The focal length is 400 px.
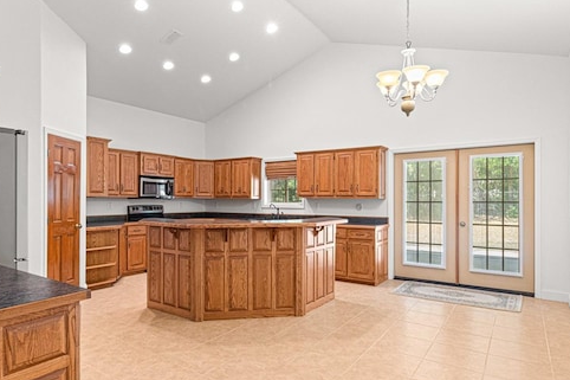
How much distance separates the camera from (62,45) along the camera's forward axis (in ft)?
15.7

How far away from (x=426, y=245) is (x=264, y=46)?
4061mm

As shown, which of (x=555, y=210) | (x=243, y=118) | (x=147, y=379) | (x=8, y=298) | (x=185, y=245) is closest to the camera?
(x=8, y=298)

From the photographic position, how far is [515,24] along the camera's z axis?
4.55 m

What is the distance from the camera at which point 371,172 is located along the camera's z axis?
6.31 m

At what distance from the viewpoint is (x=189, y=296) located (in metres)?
4.19

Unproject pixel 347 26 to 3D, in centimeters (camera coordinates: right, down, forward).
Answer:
(89, -235, 590)

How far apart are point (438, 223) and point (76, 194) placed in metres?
5.12

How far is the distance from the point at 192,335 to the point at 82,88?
3574 millimetres

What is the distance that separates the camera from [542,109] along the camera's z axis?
5.33 m

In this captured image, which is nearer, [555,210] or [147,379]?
[147,379]

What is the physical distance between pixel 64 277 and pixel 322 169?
413 cm

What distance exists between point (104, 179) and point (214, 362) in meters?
4.04

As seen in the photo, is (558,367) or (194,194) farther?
(194,194)

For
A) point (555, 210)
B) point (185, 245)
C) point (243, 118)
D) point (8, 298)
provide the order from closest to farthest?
point (8, 298) < point (185, 245) < point (555, 210) < point (243, 118)

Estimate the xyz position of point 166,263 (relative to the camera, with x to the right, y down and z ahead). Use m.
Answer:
(-1.33, 0.82, 4.41)

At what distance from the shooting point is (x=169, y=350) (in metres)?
3.36

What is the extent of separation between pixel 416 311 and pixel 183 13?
15.5 ft

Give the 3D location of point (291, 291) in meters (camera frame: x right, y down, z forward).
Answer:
(0.07, 1.13, 4.42)

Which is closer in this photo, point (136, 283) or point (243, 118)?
point (136, 283)

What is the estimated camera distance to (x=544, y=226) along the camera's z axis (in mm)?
5332

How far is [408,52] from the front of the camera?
156 inches

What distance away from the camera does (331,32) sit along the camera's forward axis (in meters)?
6.38
